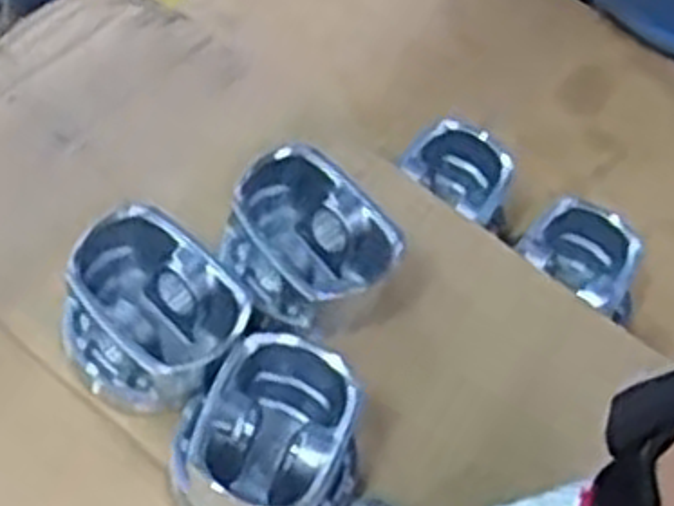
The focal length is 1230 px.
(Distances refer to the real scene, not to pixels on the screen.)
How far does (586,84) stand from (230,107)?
250mm

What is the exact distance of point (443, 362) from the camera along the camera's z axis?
562mm

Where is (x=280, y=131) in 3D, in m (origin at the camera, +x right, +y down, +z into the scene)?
(-0.028, -0.062, 0.622)

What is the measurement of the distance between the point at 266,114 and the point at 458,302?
0.14 m

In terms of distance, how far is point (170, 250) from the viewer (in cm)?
51.6

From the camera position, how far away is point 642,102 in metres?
0.75

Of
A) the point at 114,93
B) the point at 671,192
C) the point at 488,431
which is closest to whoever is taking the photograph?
the point at 488,431

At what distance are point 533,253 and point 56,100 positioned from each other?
250 mm

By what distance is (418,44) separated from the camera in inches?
29.36

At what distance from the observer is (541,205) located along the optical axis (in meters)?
0.69

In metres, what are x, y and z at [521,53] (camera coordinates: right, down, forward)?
(0.112, -0.122, 0.753)

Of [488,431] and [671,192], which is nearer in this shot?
[488,431]

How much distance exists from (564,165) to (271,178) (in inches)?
8.59

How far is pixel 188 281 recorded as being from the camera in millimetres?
516

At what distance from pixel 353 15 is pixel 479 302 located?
0.798 feet

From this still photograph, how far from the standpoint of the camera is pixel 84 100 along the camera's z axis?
1.960 ft

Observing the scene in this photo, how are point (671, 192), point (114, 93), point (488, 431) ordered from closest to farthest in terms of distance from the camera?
point (488, 431), point (114, 93), point (671, 192)

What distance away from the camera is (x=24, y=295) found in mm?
531

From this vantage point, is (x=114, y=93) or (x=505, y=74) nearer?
(x=114, y=93)

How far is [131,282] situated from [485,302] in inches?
6.65

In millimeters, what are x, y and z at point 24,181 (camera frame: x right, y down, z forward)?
(-144, -33, 563)

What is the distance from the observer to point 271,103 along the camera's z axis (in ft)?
2.07

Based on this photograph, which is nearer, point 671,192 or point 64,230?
point 64,230
